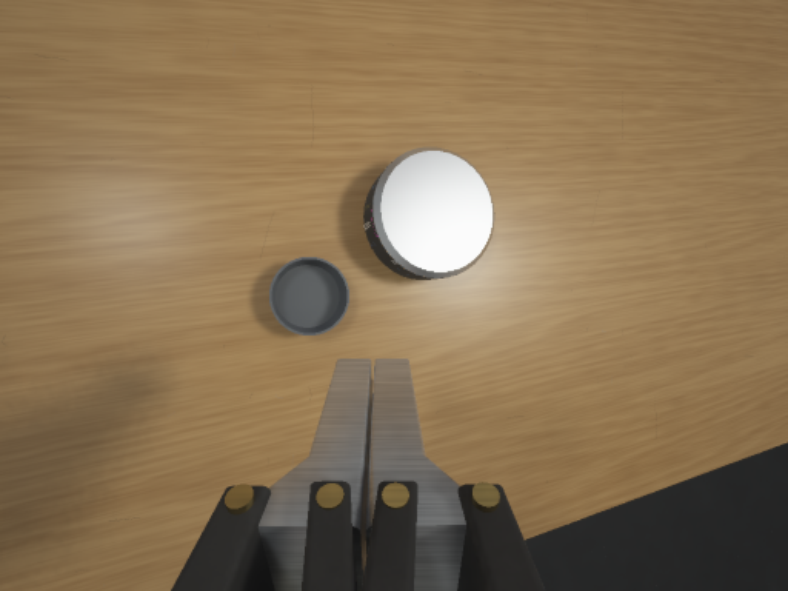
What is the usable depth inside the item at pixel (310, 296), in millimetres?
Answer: 17
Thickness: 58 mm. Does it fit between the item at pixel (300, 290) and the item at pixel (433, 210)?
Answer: no
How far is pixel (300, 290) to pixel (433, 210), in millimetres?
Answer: 100
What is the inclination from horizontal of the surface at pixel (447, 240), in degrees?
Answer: 0
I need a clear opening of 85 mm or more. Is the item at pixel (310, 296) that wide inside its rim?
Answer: no
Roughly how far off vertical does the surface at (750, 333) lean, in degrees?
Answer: 90
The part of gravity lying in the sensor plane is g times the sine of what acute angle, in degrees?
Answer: 17
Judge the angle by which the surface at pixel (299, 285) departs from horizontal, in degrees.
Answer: 0
